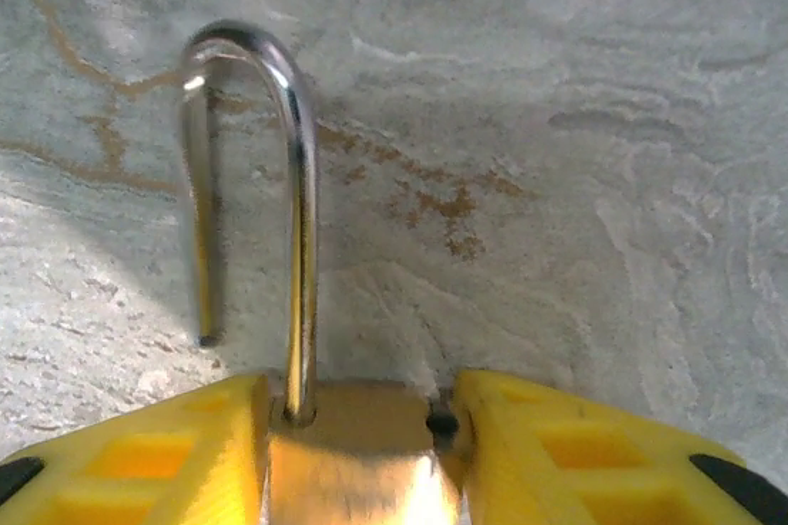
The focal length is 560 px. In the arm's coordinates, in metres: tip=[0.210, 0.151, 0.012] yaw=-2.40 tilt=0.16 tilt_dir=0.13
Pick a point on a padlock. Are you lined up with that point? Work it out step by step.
Padlock: at (354, 475)
Spot straight below the gripper: (367, 398)
Error right in the picture ≈ 0.001 m
Error up in the picture ≈ 0.006 m (measured parallel to the ground, though from here the point appears below the landing spot)
Picture right, in the arm's axes = (cos(yaw), sin(yaw)) = (cos(-2.40), sin(-2.40)) = (-0.737, -0.675)
Picture up, in the arm's axes = (-sin(yaw), cos(yaw)) = (0.675, -0.737)
Move = error right × picture right + error up × picture up = 0.001 × (-0.737, -0.675) + 0.006 × (0.675, -0.737) = (0.003, -0.005) m
Goal = tip + move = (0.210, 0.151) + (0.003, -0.005) = (0.213, 0.146) m
Distance to move = √(0.003² + (-0.005)²) = 0.006 m
Lined up (within 0.02 m)? 0.006 < 0.02, so yes
